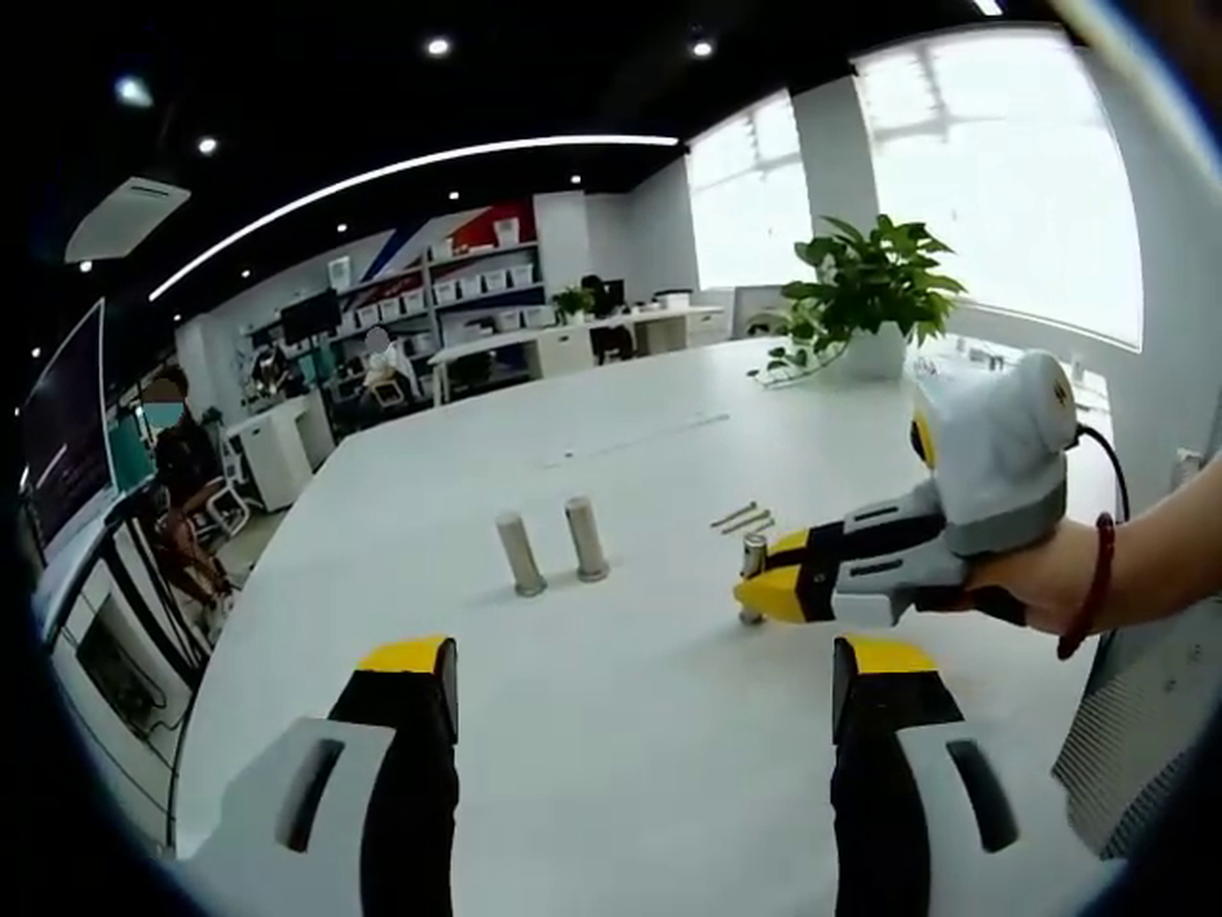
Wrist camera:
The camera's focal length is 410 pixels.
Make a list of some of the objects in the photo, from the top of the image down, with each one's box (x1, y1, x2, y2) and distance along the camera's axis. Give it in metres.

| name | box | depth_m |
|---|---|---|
| green potted plant | [766, 214, 966, 378] | 0.638 |
| white storage bin | [495, 218, 519, 248] | 4.378 |
| white storage bin | [510, 262, 535, 288] | 4.622 |
| white storage bin | [433, 281, 458, 304] | 4.245 |
| green potted plant | [552, 287, 596, 325] | 3.228 |
| black monitor | [281, 290, 340, 344] | 2.631 |
| white desk | [428, 306, 724, 407] | 2.801 |
| white cabinet | [527, 327, 594, 378] | 2.811 |
| white desk | [178, 338, 1100, 917] | 0.172 |

